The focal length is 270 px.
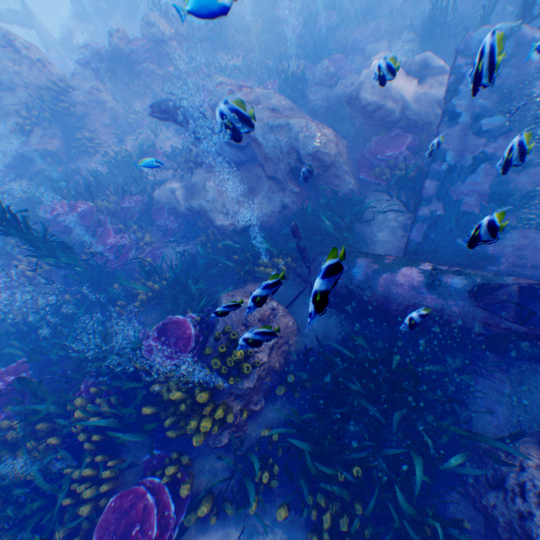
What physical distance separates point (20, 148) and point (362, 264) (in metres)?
13.4

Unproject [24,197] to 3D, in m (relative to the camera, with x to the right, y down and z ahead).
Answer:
(-9.49, -2.83, 10.45)

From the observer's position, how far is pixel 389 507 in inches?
163

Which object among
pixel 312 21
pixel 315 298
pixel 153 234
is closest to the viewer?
pixel 315 298

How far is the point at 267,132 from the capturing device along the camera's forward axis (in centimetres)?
754

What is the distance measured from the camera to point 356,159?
8422 millimetres

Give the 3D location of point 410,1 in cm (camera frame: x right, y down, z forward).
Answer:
(742, -1419, 1426)

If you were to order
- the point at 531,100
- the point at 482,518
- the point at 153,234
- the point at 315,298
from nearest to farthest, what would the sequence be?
the point at 315,298, the point at 482,518, the point at 531,100, the point at 153,234

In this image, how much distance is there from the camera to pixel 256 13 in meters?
13.4

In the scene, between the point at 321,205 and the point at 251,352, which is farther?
the point at 321,205

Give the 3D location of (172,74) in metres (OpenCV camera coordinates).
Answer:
(-4.52, -9.07, 12.53)

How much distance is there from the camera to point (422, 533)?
3924 millimetres

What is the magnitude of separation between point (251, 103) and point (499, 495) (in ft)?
34.9

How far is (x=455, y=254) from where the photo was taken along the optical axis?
5887 mm

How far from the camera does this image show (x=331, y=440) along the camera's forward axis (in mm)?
4176

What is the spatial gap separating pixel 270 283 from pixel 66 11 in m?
56.3

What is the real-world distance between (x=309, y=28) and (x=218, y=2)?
1304 centimetres

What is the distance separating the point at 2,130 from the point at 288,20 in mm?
15440

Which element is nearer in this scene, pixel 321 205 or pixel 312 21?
pixel 321 205

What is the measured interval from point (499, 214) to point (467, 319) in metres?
2.84

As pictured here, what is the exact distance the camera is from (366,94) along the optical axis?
25.0 ft

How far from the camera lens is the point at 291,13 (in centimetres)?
1363

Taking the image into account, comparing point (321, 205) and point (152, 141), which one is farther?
point (152, 141)
